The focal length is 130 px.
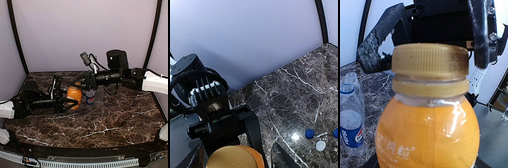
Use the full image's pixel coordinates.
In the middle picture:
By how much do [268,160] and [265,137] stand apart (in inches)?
3.52

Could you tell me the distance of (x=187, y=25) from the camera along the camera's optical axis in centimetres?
47.9

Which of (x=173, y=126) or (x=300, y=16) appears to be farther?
(x=173, y=126)

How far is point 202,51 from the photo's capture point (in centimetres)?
56.7

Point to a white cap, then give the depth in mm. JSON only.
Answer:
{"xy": [321, 145], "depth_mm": 330}

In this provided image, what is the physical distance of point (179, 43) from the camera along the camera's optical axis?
0.51 meters

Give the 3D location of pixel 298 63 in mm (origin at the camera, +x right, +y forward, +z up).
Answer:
(238, 658, 109)

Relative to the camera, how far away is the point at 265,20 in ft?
1.89

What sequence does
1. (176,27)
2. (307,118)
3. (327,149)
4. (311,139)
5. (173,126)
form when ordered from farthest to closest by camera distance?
(173,126) → (176,27) → (307,118) → (311,139) → (327,149)

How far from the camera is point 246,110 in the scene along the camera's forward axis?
0.19 metres

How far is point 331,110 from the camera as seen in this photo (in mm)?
404

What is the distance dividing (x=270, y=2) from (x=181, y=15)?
0.42m

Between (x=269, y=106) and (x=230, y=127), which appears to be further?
(x=269, y=106)

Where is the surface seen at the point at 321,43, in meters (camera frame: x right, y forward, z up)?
(0.448, 0.739, 0.260)

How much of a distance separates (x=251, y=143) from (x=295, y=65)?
56.6 centimetres

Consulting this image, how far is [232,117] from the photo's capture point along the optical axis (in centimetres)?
17.5

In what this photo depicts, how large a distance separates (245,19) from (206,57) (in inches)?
10.35

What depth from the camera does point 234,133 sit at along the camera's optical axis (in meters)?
0.18
